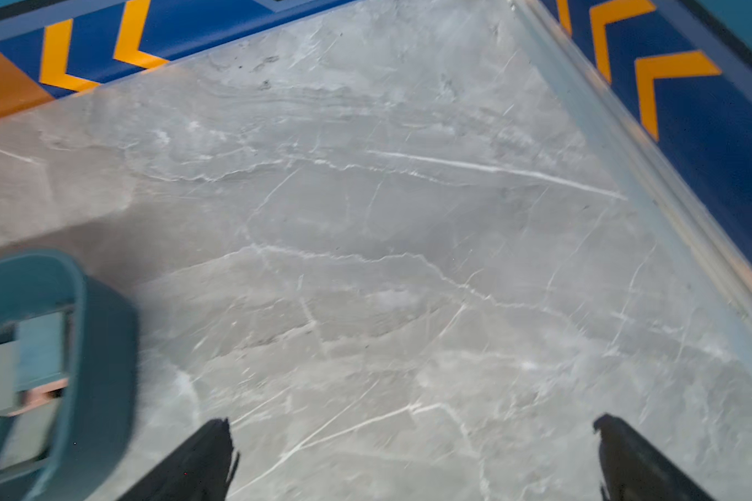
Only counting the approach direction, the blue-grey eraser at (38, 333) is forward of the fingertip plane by 13.7 cm.
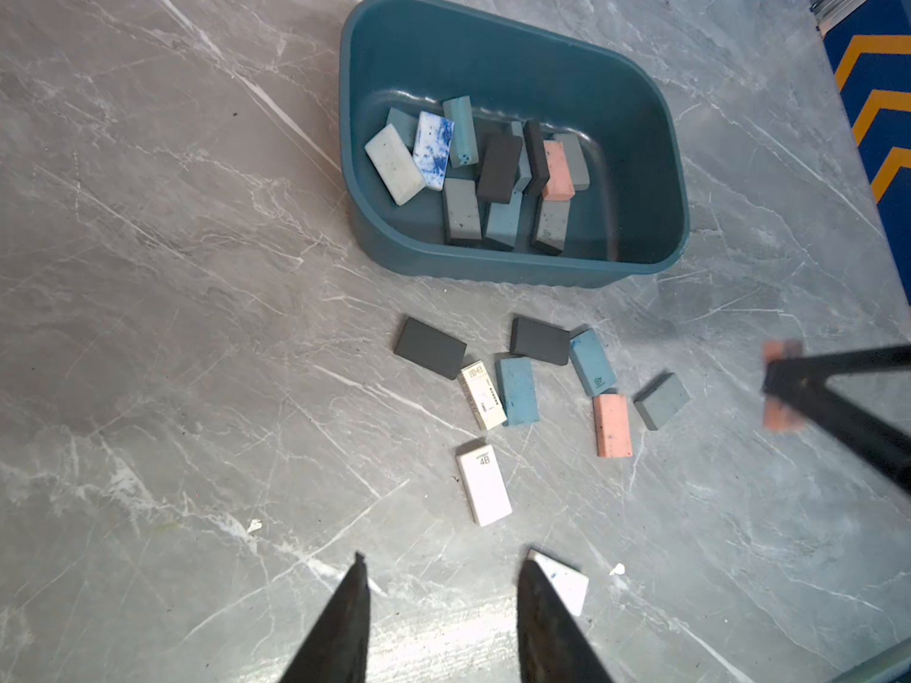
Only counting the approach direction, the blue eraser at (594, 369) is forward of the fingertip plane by 20.8 cm.
